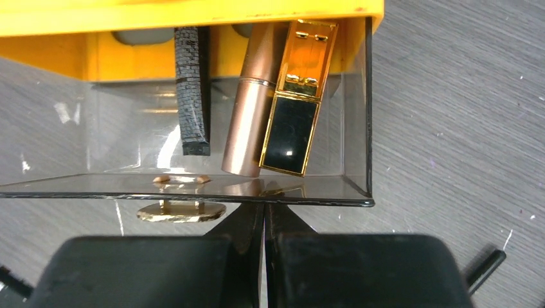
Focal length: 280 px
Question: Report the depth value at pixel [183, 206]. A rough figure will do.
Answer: About 12 cm

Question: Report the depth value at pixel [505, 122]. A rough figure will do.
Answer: About 21 cm

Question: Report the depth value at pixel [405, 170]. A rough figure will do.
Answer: About 22 cm

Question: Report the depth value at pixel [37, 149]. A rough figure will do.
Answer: About 27 cm

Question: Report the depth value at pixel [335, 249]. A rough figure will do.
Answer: About 3 cm

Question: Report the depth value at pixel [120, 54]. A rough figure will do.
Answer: About 17 cm

